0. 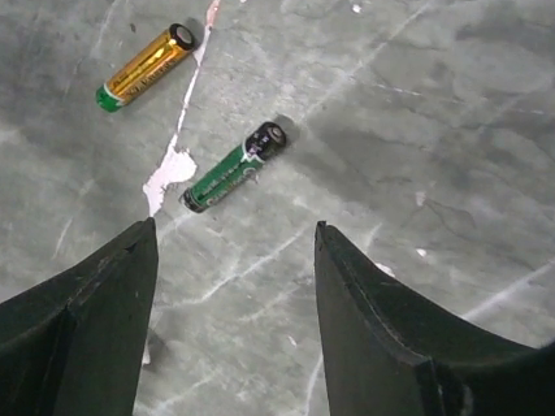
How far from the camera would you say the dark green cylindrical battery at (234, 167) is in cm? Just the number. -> 18.2
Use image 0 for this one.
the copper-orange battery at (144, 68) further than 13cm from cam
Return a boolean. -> true
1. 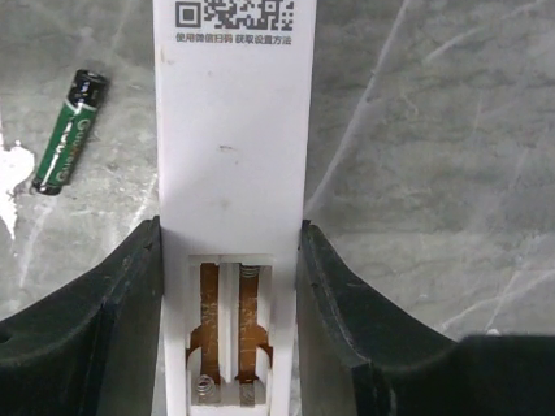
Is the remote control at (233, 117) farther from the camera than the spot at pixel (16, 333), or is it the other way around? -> remote control at (233, 117)
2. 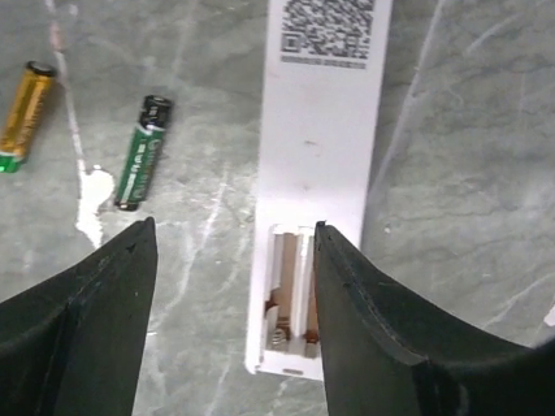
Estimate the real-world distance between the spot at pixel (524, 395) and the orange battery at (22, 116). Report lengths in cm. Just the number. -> 19.4
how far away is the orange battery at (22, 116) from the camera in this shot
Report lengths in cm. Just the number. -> 19.5
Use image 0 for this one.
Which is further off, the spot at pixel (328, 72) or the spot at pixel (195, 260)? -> spot at pixel (195, 260)
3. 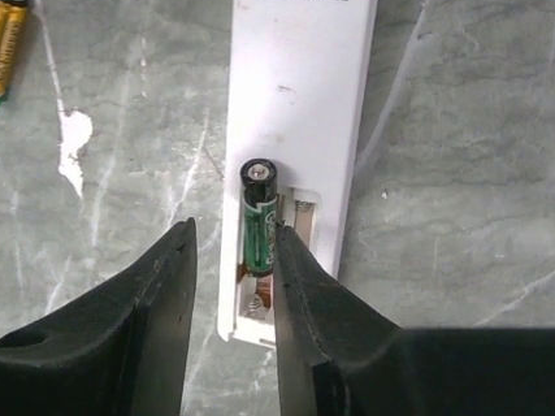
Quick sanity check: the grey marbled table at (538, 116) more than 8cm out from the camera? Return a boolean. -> true
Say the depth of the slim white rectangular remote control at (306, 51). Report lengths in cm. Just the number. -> 14.2
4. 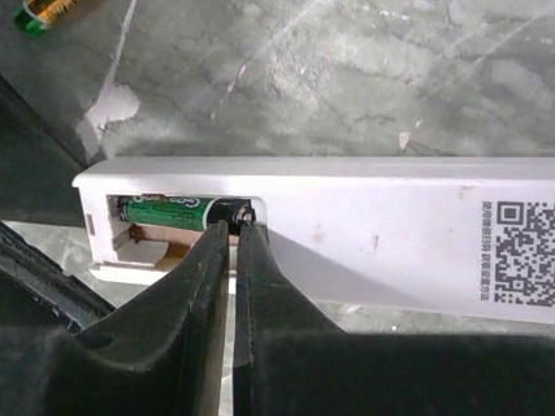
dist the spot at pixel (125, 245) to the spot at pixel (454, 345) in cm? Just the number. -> 15.2
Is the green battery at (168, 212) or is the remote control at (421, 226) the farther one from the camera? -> green battery
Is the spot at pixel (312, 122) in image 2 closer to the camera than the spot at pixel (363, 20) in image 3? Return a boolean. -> false
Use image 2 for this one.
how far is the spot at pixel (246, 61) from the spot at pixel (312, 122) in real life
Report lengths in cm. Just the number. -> 3.6
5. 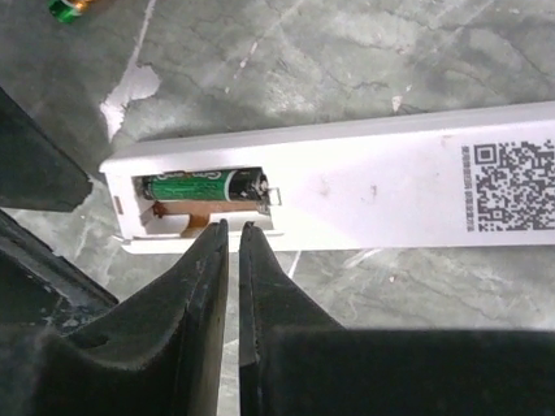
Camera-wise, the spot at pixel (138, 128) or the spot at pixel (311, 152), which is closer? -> spot at pixel (311, 152)
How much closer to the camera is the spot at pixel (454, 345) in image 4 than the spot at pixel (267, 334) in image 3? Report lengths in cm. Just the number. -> 15.4
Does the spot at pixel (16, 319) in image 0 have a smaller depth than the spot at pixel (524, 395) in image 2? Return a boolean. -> false
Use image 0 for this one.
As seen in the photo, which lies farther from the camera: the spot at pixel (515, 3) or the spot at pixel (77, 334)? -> spot at pixel (515, 3)
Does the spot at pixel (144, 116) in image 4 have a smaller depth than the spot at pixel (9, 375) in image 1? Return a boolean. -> false
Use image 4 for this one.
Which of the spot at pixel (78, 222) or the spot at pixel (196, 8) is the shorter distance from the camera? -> spot at pixel (196, 8)
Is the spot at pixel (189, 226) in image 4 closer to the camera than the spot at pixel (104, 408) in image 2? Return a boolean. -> false
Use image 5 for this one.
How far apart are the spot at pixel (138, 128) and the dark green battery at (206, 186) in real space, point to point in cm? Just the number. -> 4.2
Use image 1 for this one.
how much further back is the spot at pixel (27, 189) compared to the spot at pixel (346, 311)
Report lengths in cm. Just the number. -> 10.3
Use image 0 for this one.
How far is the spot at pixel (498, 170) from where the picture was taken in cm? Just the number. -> 15.8
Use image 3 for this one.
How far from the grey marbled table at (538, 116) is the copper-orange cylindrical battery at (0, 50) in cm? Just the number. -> 16.9
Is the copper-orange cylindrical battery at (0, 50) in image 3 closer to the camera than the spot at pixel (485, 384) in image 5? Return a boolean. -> false
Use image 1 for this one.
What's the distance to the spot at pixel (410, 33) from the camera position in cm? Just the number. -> 16.6
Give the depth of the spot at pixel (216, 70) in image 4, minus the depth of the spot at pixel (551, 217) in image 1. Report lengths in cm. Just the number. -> -3.0
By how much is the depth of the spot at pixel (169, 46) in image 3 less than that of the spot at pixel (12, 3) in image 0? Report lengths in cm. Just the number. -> 3.6
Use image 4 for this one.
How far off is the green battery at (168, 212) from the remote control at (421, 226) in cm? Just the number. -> 7.0
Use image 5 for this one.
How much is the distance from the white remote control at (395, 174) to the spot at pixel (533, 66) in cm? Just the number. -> 4.8
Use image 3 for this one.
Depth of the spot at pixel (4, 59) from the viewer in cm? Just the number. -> 18.4
